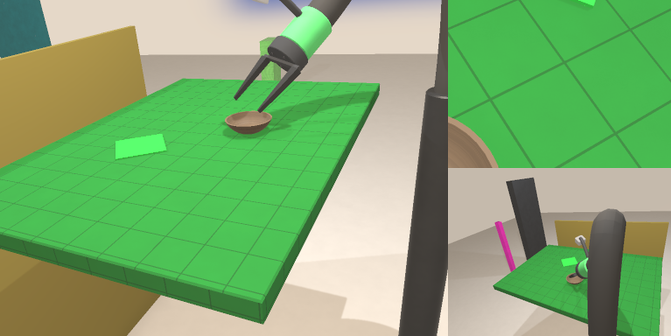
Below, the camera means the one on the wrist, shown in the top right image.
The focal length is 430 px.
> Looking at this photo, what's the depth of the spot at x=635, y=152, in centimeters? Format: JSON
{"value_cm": 25.0}
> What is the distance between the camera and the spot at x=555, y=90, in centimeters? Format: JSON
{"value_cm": 25.6}
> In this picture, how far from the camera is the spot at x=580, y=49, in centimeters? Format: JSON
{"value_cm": 27.4}
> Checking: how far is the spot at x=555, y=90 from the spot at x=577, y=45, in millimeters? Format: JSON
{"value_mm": 36}
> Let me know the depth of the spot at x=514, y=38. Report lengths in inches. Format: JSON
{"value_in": 10.5}
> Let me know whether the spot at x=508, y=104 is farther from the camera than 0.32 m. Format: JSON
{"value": false}
